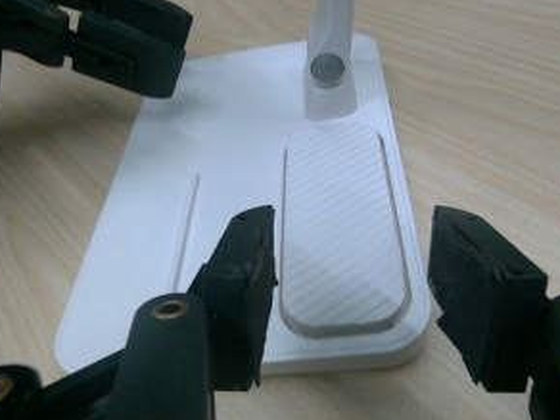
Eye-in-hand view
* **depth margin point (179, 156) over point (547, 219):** 40 mm.
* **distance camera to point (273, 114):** 192 mm.
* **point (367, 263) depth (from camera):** 136 mm.
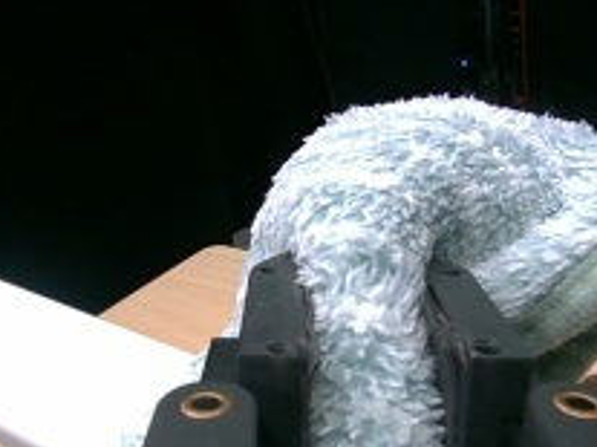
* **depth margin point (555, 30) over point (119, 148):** 455 mm.
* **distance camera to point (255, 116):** 1776 mm.
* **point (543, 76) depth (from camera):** 2113 mm.
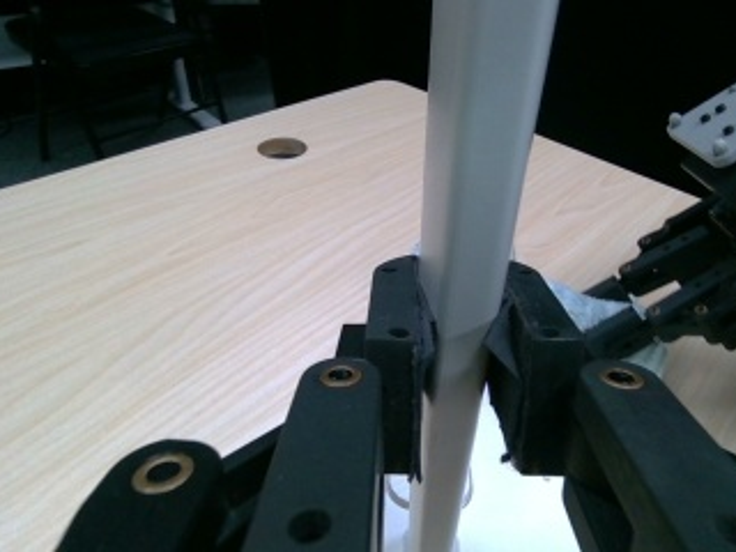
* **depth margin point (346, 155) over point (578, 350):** 434 mm.
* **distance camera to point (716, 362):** 304 mm.
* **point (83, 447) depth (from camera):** 257 mm.
